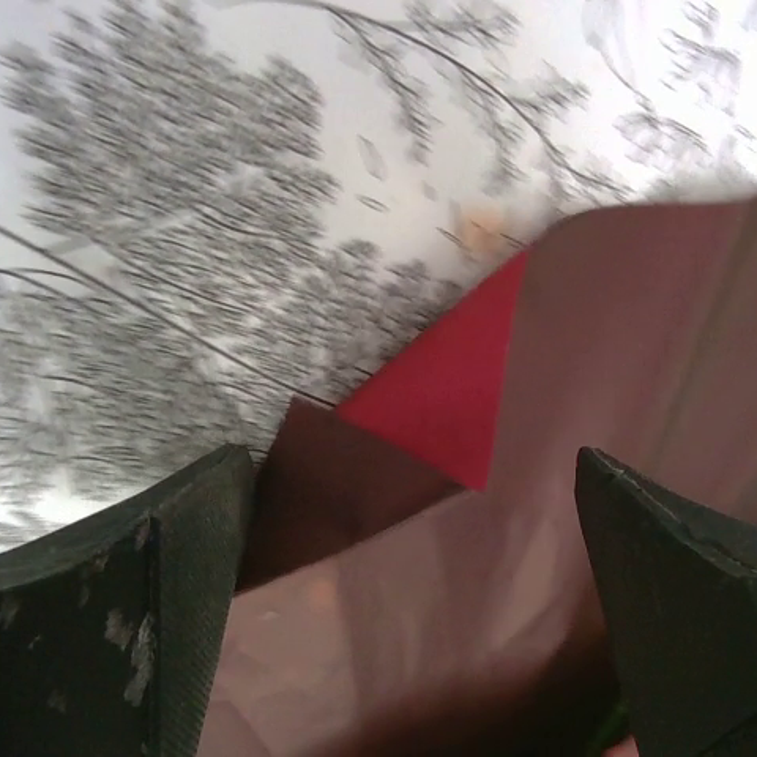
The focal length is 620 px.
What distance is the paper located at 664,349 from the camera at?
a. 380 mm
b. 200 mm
b
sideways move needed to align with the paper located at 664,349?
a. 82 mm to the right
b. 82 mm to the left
a
